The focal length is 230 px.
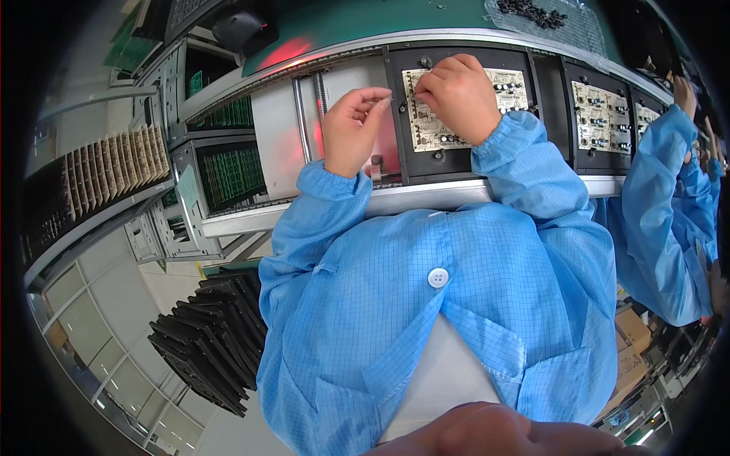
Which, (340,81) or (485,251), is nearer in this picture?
(485,251)

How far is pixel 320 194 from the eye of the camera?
29.7cm

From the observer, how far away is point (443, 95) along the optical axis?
238 mm

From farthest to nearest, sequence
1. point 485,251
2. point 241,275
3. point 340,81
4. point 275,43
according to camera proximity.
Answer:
point 241,275 → point 340,81 → point 275,43 → point 485,251

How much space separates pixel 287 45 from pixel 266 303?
455 millimetres

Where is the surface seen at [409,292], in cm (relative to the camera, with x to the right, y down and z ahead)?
(2.8, 5.9, 21.2)

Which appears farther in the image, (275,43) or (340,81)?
(340,81)

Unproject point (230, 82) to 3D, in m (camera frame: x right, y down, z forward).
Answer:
(-0.280, -0.278, 0.308)

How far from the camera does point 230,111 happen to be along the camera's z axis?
1.844ft

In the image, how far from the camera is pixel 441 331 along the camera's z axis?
0.626 feet

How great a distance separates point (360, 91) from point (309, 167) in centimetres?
13.1

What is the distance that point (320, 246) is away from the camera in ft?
1.16

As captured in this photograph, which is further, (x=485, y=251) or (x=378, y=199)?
(x=378, y=199)

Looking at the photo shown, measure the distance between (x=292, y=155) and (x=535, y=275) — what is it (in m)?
0.49

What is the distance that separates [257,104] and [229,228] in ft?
0.94

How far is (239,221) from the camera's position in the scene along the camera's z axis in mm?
428

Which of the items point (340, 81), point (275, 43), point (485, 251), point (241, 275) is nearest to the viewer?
point (485, 251)

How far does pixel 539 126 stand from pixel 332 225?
0.33 m

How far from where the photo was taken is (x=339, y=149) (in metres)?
0.29

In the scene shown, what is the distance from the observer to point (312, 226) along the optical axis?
34.2 cm

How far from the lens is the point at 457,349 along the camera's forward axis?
17.7 cm

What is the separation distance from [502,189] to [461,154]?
8.9cm

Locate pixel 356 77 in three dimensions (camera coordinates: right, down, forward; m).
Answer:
(-0.046, -0.314, 0.407)
